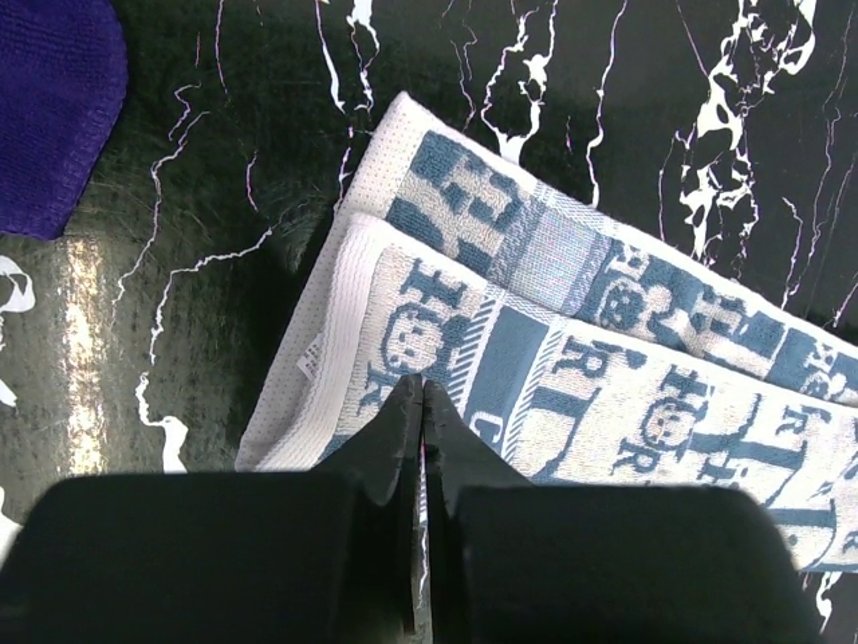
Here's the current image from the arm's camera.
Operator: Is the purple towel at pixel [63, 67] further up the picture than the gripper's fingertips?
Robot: yes
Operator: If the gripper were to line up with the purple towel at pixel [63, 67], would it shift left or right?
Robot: left
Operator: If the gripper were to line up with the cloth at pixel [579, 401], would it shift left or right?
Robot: right
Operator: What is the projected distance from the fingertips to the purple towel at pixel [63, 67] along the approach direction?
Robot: approx. 4.5 cm
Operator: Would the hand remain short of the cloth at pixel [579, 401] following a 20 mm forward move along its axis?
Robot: yes
